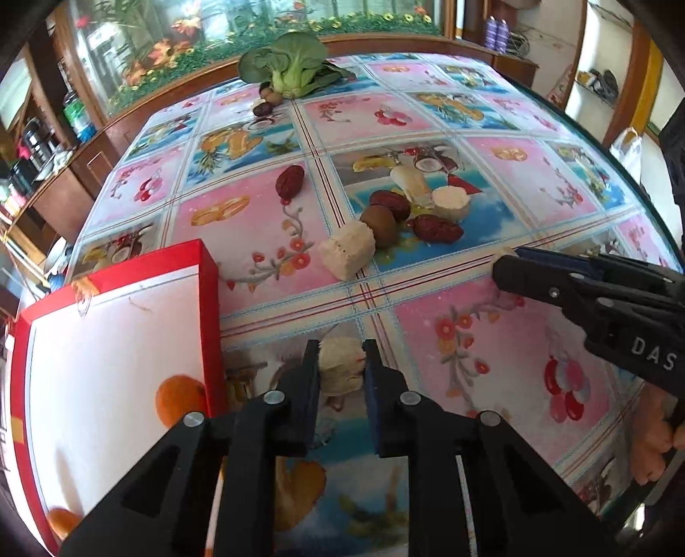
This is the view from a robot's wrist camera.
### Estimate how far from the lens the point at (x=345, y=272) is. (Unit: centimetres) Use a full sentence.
The z-distance from the camera to the point at (x=345, y=272) is 13.9 centimetres.

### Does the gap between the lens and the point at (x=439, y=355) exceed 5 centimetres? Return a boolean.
true

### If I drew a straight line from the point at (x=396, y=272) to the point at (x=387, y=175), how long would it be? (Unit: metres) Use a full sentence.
In the real scene, the point at (x=396, y=272) and the point at (x=387, y=175) are separated by 0.091 metres, point to point.

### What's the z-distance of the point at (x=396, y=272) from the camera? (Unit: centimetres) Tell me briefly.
The depth of the point at (x=396, y=272) is 15.1 centimetres.

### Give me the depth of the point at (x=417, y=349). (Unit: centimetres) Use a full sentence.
From where the picture was taken, the point at (x=417, y=349) is about 12.7 centimetres away.

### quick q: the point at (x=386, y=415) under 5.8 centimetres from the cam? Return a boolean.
false

